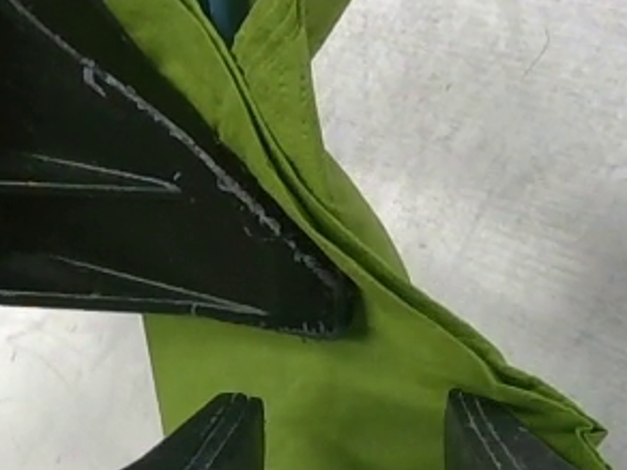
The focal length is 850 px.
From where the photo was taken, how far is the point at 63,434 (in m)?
0.412

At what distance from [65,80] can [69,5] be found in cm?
1.3

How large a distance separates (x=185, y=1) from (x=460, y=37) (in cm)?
22.6

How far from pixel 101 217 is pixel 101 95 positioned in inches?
1.07

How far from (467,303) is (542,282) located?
0.029m

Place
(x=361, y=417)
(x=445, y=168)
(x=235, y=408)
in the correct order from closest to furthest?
(x=235, y=408)
(x=361, y=417)
(x=445, y=168)

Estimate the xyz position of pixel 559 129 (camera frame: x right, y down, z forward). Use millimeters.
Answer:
(88, -38, 303)

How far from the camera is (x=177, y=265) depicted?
15.7 centimetres

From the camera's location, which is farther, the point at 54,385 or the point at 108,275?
the point at 54,385

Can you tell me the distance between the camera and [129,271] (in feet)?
0.537

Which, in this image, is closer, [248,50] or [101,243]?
[248,50]

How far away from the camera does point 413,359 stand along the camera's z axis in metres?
0.147

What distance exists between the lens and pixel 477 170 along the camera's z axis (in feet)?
1.042

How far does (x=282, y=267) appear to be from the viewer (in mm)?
146

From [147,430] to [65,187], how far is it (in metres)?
0.246

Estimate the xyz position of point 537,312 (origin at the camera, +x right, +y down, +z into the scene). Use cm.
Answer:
(7.7, 2.7, 28.6)

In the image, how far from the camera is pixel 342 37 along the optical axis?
380 mm

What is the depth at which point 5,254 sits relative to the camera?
171mm

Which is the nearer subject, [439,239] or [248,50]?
[248,50]

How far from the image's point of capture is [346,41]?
0.378 m

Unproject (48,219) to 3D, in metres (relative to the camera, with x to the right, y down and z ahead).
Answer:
(-0.052, -0.003, 0.168)

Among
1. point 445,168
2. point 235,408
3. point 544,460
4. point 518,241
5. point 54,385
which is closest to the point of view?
point 544,460

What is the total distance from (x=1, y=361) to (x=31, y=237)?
316 millimetres
